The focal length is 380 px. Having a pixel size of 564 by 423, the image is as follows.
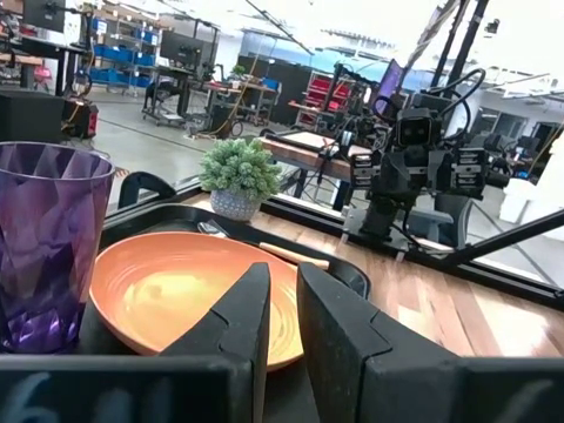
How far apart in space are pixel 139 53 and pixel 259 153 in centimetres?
524.3

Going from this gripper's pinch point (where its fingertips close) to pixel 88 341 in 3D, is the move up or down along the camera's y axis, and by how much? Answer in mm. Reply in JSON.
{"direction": "down", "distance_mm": 94}

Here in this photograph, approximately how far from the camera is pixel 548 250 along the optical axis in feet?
13.347

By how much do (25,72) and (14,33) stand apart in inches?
15.34

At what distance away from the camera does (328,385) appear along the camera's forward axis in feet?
0.255

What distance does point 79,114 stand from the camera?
13.426ft

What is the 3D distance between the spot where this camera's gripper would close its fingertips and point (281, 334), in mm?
307

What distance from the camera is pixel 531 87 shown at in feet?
14.390

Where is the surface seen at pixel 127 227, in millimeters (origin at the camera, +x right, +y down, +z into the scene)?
(-218, 22, 520)

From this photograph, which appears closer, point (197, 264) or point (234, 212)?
point (197, 264)

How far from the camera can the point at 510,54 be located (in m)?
4.348

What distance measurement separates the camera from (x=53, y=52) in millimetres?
3687

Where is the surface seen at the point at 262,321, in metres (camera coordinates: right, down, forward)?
(-0.004, 0.021, 0.071)

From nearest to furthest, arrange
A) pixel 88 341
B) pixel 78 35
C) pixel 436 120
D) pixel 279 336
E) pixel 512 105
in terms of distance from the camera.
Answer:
pixel 88 341 → pixel 279 336 → pixel 436 120 → pixel 78 35 → pixel 512 105

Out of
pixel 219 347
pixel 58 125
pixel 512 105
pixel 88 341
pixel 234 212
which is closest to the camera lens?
pixel 219 347

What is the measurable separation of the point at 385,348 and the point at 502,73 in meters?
5.189

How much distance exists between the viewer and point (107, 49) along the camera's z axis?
502.6 cm

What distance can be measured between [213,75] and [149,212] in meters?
4.918

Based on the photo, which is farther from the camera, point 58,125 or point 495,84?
point 495,84

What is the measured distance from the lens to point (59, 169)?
293mm

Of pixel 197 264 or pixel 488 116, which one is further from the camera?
pixel 488 116

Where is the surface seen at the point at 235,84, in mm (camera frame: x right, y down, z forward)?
(-628, -1697, 5043)

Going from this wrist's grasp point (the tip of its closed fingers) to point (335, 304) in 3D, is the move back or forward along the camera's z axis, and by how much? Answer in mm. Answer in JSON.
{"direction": "back", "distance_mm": 30}

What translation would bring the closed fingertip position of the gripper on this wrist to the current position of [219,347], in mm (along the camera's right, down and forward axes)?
(-11, 2, -50)

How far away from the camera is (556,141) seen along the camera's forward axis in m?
4.062

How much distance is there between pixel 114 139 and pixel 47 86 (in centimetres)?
87.3

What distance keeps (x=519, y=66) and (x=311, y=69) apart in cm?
227.2
